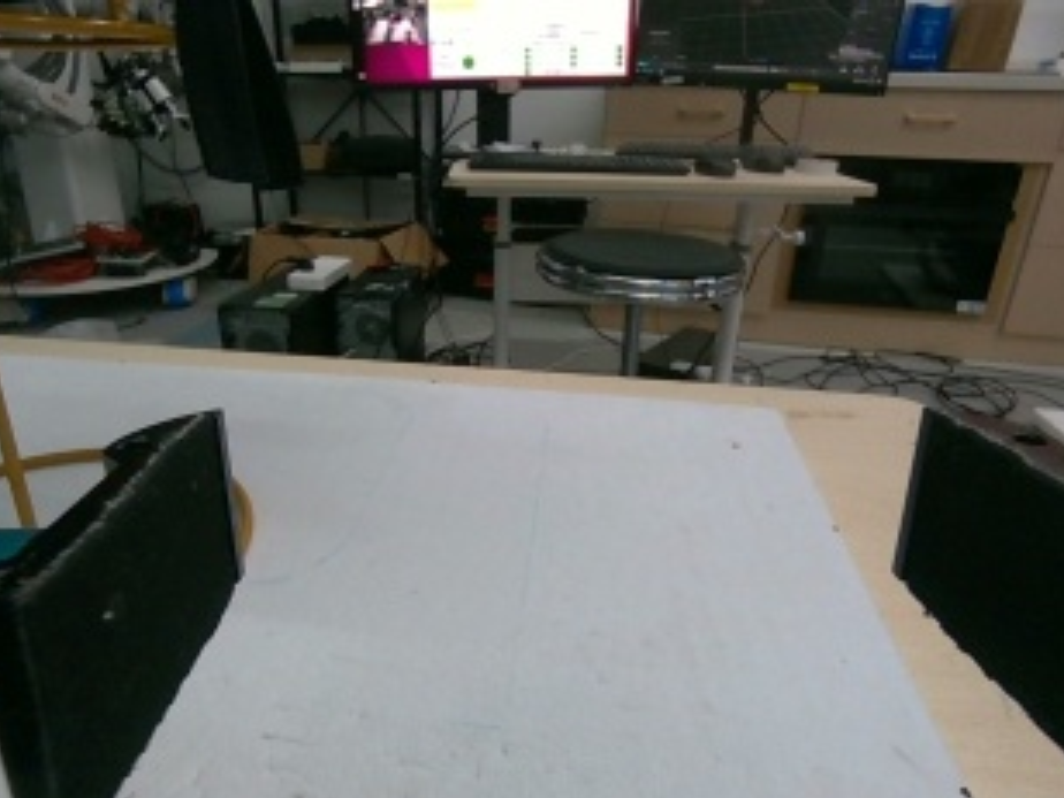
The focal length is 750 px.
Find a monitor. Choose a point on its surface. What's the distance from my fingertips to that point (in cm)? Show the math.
Where the fingertips would meet: at (546, 457), depth ≈ 11.2 cm
Monitor: at (747, 43), depth ≈ 161.4 cm
Forward = object depth − fingertip depth = 161.4 − 11.2 = 150.2 cm
Right of the fingertips ≈ 55.6 cm
Down from the fingertips ≈ -80.6 cm
Distance = √(forward² + right² + down²) = √(150.2² + 55.6² + (-80.6)²) = 179.3 cm
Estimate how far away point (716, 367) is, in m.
1.680
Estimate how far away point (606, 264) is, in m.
1.085
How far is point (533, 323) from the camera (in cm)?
274.8
